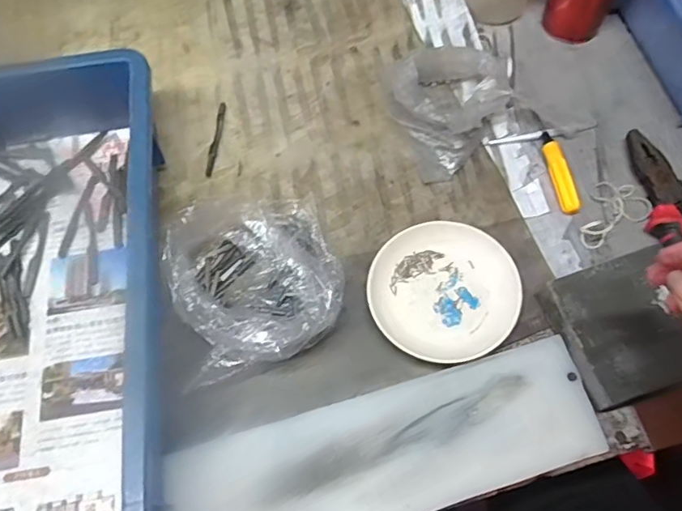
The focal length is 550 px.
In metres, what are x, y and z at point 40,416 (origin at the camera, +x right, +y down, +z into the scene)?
(-0.225, 0.122, 0.411)

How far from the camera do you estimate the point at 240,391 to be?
0.406 m

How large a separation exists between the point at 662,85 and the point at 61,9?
2.027 ft

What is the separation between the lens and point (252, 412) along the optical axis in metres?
0.404

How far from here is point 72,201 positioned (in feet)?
1.634

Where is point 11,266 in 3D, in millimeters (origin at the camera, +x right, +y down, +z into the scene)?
(-273, 10, 468)

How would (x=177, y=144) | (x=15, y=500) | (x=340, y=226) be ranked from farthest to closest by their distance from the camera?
(x=177, y=144), (x=340, y=226), (x=15, y=500)

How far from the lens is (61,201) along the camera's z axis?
499mm

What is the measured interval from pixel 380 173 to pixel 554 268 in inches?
6.92

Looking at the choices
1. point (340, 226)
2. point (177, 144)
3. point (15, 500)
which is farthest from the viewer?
point (177, 144)

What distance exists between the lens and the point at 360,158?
1.701 feet

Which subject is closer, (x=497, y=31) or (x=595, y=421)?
(x=595, y=421)

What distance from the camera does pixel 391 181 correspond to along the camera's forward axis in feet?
1.662

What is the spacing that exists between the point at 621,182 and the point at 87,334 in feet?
1.554

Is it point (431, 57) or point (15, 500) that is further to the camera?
point (431, 57)

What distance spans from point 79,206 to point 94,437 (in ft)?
0.675

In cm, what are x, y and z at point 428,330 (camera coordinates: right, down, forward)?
(7.1, 6.1, 43.2)

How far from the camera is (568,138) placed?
0.521 meters

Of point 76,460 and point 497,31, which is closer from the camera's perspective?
point 76,460

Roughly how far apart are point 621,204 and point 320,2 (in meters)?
0.371

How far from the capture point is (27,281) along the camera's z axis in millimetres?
462

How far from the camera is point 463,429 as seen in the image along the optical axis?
0.404 metres

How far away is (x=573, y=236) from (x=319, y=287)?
0.230 metres
